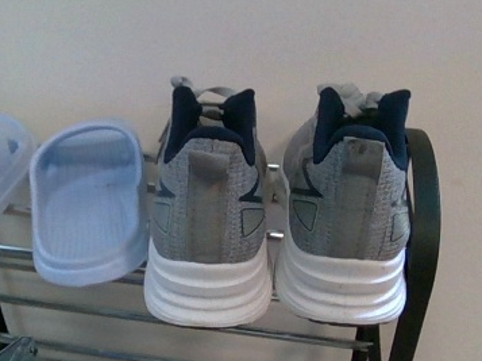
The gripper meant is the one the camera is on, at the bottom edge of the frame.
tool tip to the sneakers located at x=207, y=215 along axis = 22 cm
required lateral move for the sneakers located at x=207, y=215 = Left
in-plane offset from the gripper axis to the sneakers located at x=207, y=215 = 2 cm left; 9 cm down
